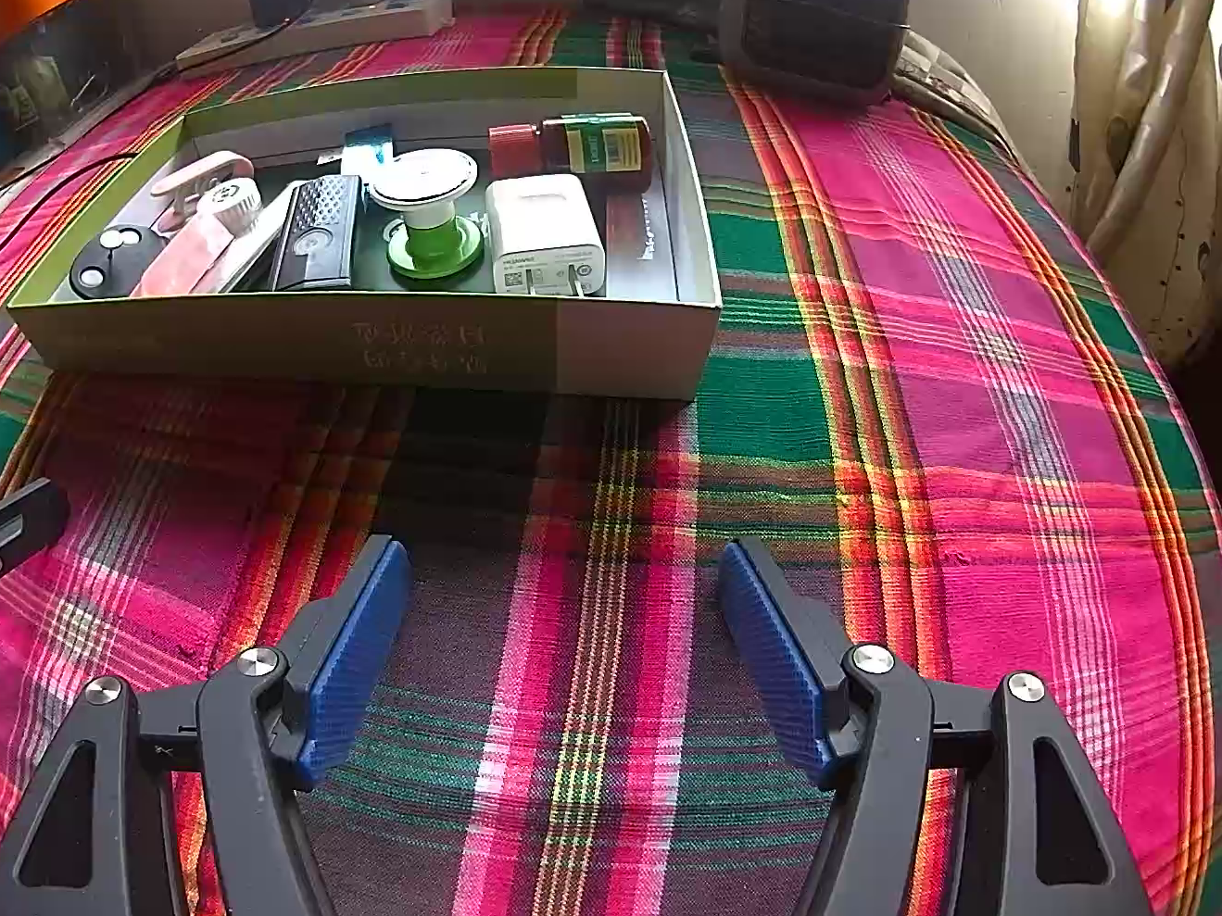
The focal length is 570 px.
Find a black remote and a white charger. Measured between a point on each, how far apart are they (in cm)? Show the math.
Black remote: pixel (312, 258), depth ~ 15.0 cm
White charger: pixel (544, 233), depth ~ 15.9 cm
Gap across the image ~ 6.7 cm
Depth gap = 15.9 - 15.0 = 0.9 cm
Distance = sqrt(gap across the image**2 + depth gap**2) = sqrt(6.7**2 + 0.9**2) = 6.8 cm
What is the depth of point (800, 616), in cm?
8.3
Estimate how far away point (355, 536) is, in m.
0.126
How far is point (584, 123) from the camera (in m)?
0.178
